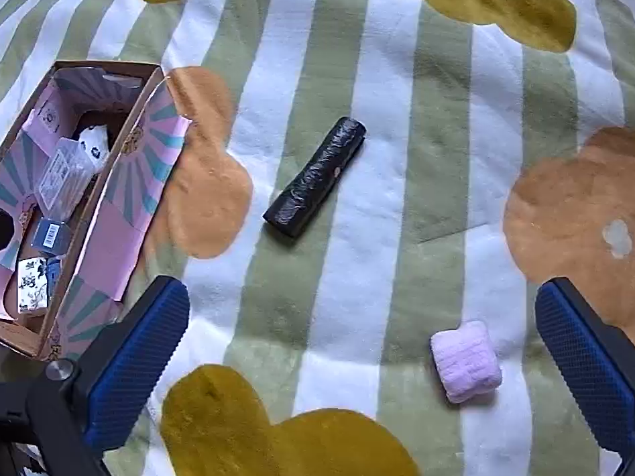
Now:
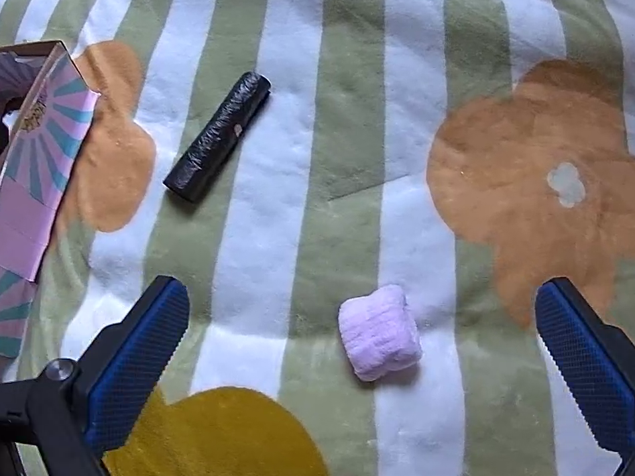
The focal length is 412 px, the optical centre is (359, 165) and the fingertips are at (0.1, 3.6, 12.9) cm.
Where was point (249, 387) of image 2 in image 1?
[350, 409]
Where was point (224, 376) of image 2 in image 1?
[325, 399]
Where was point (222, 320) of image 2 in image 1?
[319, 348]
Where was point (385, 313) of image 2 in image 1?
[477, 346]
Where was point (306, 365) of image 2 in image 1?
[399, 389]
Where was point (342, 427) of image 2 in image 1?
[435, 442]
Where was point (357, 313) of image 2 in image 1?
[451, 345]
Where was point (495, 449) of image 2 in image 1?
[553, 461]
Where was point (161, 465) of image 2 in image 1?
out of view
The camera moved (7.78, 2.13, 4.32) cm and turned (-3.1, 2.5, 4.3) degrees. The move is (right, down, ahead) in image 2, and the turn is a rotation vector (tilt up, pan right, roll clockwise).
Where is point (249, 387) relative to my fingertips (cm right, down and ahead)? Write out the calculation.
Match in image 1: (350, 409)
Lens distortion: too large to triangulate
Depth ≈ 27.4 cm
Right of the camera ≈ -8.5 cm
Down from the camera ≈ 17.1 cm
Offset = (right, down, depth) − fingertips = (-8.5, 17.1, 27.4) − (0.1, 3.6, 12.9) = (-8.6, 13.5, 14.5) cm
Between the fingers? no
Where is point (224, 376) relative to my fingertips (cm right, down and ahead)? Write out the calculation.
Match in image 1: (325, 399)
Lens distortion: too large to triangulate
Depth ≈ 28.1 cm
Right of the camera ≈ -10.7 cm
Down from the camera ≈ 16.7 cm
Offset = (right, down, depth) − fingertips = (-10.7, 16.7, 28.1) − (0.1, 3.6, 12.9) = (-10.8, 13.1, 15.2) cm
Between the fingers? no
